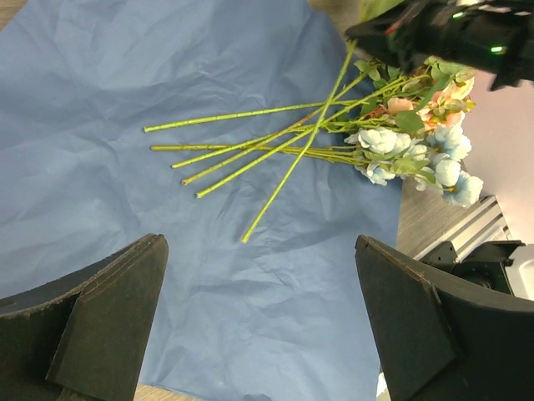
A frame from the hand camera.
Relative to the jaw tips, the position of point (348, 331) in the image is lower.
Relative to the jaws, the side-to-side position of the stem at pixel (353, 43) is 125 mm to the right.
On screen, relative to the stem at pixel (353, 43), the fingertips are lower.
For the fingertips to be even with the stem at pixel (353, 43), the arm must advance 375 mm.
